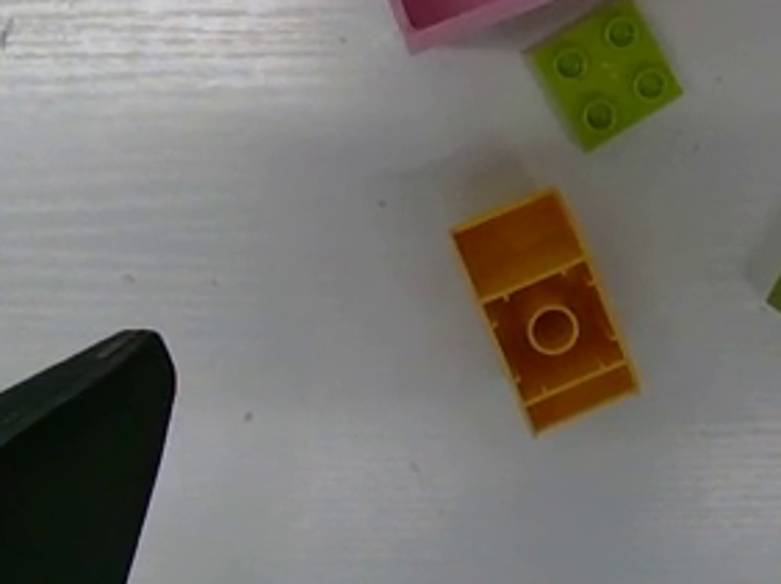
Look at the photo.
With pixel x increasing to the right, is the orange brick @ (549, 305)'s x-coordinate minus the image centre's x positive or negative?
1. positive 2. negative
1. positive
Hit the lime brick @ (605, 70) from its right side, as seen in the image: would it move toward the picture's middle?
1. no 2. yes
2. yes
After spinning the image a full circle, would the orange brick @ (549, 305) lie left or right of centre?
1. left 2. right
2. right
